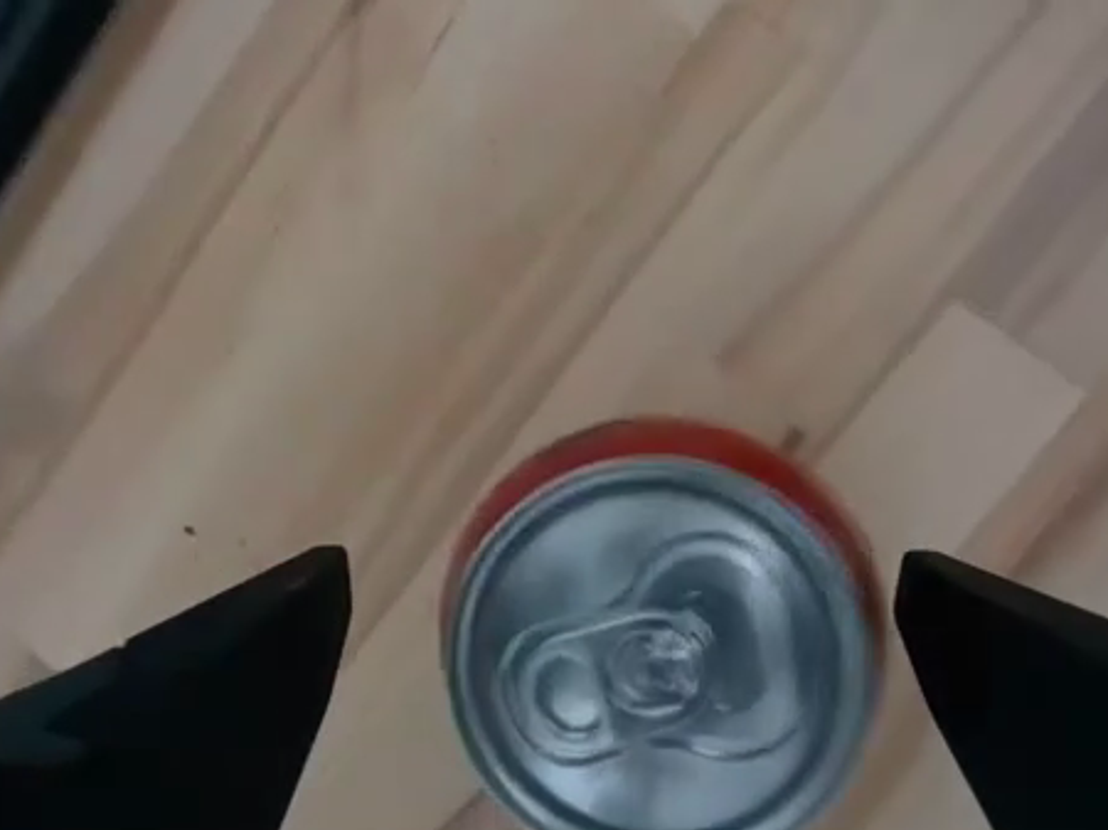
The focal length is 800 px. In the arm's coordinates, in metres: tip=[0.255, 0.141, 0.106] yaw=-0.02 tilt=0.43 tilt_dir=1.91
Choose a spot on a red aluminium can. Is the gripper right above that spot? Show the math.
Red aluminium can: pixel (661, 604)
Going straight down, the gripper lands at: (633, 589)
Gap right in the image ≈ 0.004 m
Gap up in the image ≈ -0.001 m
Image right, in the arm's axes = (cos(yaw), sin(yaw)) = (cos(-0.02), sin(-0.02)) = (1.000, -0.020)
Image up, in the arm's axes = (-sin(yaw), cos(yaw)) = (0.020, 1.000)
Move = gap right · image right + gap up · image up = 0.004 · (1.000, -0.020) + (-0.001) · (0.020, 1.000) = (0.004, -0.001) m
New position = tip + move = (0.255, 0.141) + (0.004, -0.001) = (0.259, 0.140) m
Length of the move = √(0.004² + (-0.001)²) = 0.004 m
Lined up (within 0.02 m)? 0.004 < 0.02, so yes
